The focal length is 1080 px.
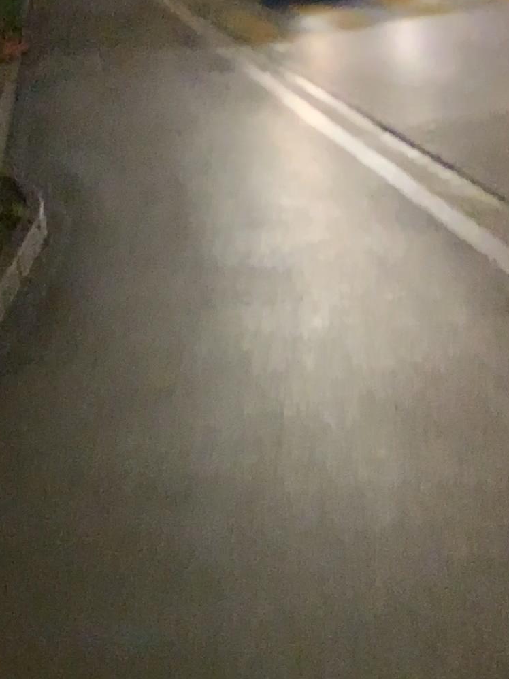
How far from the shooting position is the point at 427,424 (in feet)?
10.4

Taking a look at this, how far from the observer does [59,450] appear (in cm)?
310

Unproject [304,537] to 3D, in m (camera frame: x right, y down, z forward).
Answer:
(0.12, 0.48, 2.62)

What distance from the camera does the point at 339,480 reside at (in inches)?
113

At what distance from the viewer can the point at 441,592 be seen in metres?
2.38

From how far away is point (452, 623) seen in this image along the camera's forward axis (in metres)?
2.27

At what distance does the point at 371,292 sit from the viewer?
4267mm

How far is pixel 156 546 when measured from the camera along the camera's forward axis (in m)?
2.59

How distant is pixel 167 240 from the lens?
5.01 metres

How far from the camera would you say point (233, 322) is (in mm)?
4007
